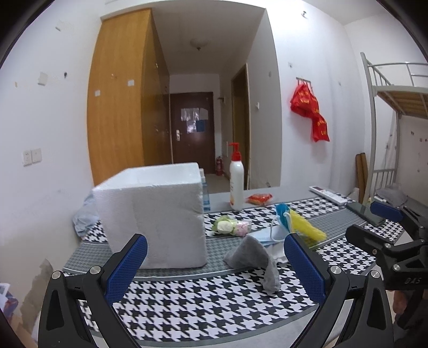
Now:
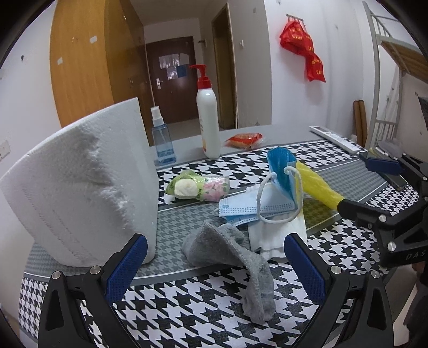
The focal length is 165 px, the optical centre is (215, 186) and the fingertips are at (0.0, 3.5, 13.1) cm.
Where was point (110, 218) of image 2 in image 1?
[195, 231]
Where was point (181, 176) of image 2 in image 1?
[221, 218]
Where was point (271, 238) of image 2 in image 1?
[277, 253]
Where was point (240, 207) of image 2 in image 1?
[259, 238]
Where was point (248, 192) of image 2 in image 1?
[263, 230]
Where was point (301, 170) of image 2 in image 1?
[294, 215]
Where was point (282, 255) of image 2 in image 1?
[283, 261]
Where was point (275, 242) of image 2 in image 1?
[279, 255]
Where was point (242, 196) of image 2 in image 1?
[260, 231]
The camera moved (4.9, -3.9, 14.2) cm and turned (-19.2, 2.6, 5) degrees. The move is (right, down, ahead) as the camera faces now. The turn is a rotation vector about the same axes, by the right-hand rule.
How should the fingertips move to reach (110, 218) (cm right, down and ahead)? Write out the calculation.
Same point in image 1: (195, 231)
Lens distortion: too large to triangulate
Depth: about 11.6 cm
Right of the camera: about -8.7 cm
Down from the camera: about 2.7 cm
From the fingertips = (right, down, depth) - fingertips = (-8.7, 2.7, 11.6) - (0.0, 3.5, 13.1) = (-8.7, -0.8, -1.5) cm
Between the fingers? no
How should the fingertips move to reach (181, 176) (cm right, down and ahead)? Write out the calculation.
Same point in image 1: (221, 218)
Lens distortion: small
Corrected for the turn = (221, 218) rotated by (19.2, -2.6, -5) degrees = (214, 162)
Parallax in x = 214 - 181 = 33 px
Pixels from centre = 214 - 215 = -1 px
Depth = (focal length * move right - pixels from centre * move ahead) / parallax = (165 * 4.9 - (-1) * 14.2) / 33 = (808.5 - (-14.2)) / 33 = 822.7 / 33 = 24.9 cm
Right of the camera = (x - centre x) * depth / focal length = (181 - 215) * 24.9 / 165 = -5.1 cm
Down from the camera = (y - centre y) * depth / focal length = (176 - 186) * 24.9 / 165 = -1.5 cm
From the fingertips = (right, down, depth) - fingertips = (-5.1, -1.5, 24.9) - (0.0, 3.5, 13.1) = (-5.1, -5.0, 11.8) cm
Between the fingers? no
